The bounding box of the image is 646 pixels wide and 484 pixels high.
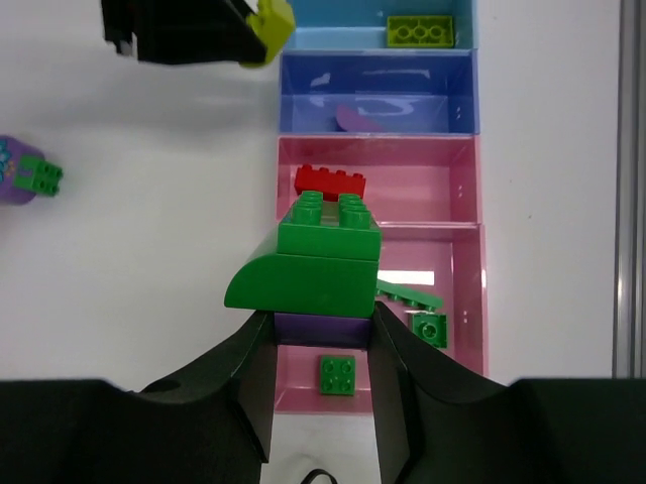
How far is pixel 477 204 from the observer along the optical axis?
0.316 m

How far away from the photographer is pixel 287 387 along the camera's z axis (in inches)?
14.57

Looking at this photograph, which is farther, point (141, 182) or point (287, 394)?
point (141, 182)

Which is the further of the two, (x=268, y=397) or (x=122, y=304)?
(x=122, y=304)

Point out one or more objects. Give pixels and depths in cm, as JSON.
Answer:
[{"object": "green brick", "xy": [313, 267], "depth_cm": 12.3}, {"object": "pink tray", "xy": [459, 323], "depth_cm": 35.9}]

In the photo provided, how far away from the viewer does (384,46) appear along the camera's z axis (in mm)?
407

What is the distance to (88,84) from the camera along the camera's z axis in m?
0.417

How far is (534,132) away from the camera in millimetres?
397

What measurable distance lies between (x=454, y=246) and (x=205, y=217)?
0.245m

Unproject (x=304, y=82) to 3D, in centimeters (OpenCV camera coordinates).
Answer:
(-2.5, -15.9, 38.1)

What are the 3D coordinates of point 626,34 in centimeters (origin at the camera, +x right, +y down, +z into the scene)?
(30.7, -22.0, 40.8)

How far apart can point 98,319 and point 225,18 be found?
30.4 cm

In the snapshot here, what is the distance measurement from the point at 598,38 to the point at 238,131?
383 millimetres

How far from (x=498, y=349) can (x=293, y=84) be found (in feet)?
1.055

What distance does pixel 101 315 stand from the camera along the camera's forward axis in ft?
1.277

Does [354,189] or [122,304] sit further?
[122,304]

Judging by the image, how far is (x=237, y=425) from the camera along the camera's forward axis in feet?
0.234

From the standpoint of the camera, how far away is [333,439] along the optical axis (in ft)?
1.213
